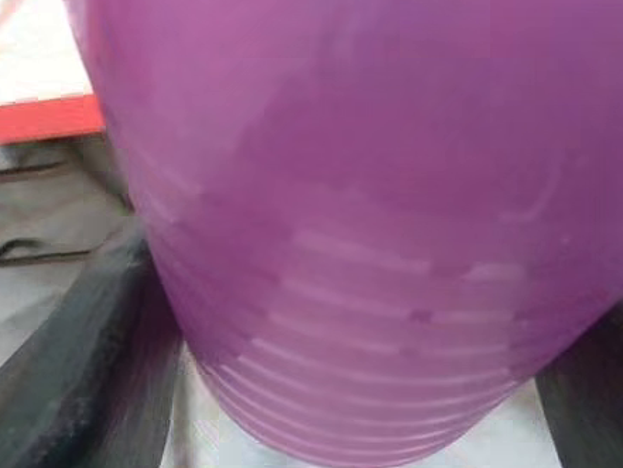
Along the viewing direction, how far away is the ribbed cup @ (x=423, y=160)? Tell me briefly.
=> 4.9 centimeters or so.
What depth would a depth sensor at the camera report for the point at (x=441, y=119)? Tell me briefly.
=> Maybe 4.7 centimeters.
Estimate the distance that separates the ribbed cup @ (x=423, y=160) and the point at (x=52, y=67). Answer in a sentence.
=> I get 22.5 centimeters.
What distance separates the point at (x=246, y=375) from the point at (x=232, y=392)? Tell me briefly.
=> approx 1.0 centimeters
